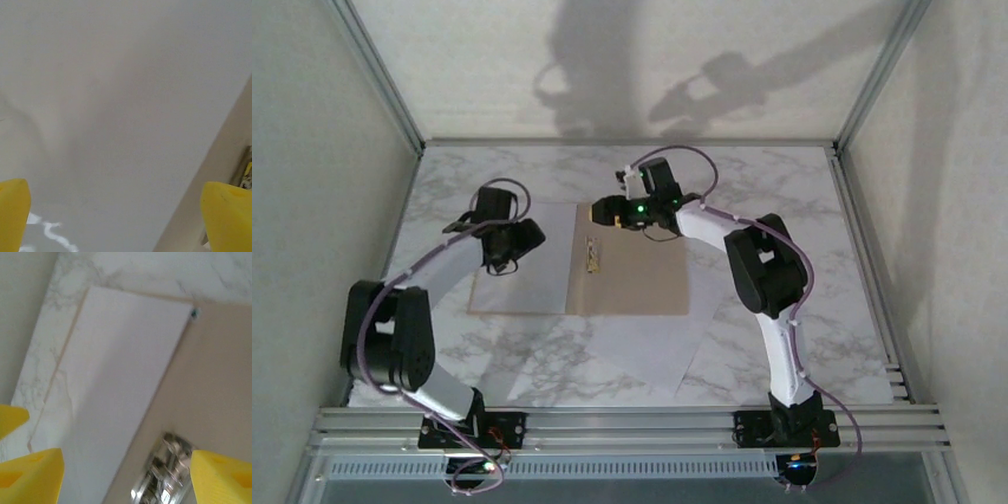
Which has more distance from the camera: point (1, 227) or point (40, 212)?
point (40, 212)
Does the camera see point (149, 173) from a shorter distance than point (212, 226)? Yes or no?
No
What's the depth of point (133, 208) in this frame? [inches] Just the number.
6.9
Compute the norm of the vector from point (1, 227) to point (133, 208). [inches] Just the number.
4.6
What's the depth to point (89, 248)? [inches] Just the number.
6.5
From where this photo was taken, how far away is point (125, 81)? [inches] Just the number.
6.2
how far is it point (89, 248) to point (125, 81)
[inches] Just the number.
4.9
